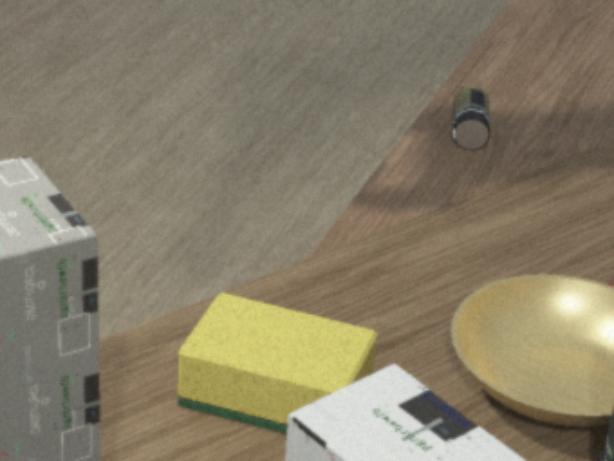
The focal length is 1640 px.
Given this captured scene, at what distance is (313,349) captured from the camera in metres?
0.88

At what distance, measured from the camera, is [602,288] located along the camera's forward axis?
3.169 feet

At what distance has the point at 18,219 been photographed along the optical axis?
0.69 m

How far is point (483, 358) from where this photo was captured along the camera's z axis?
934 millimetres

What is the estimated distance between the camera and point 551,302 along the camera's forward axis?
971mm

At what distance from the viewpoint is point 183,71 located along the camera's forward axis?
9.748 feet

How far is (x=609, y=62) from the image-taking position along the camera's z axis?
129.3cm

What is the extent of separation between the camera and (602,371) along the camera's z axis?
94.1 centimetres
